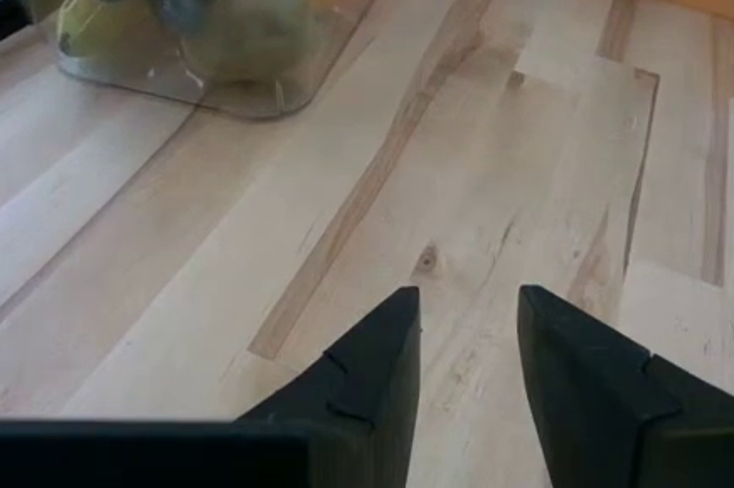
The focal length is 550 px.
Question: how far ahead of the gripper tips is the fruit bin at (196, 4) along its axis
Give it in inches. Answer in JSON.
Answer: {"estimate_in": 6.4}

Question: For the gripper to line up with the fruit bin at (196, 4), what vertical move in the gripper's frame is needed? Give it in inches. Answer in JSON. Positive means up.
Answer: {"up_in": 2.3}

Question: Which way should I jog the tool to line it up with the fruit bin at (196, 4), left or right? Answer in JSON.
Answer: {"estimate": "left"}

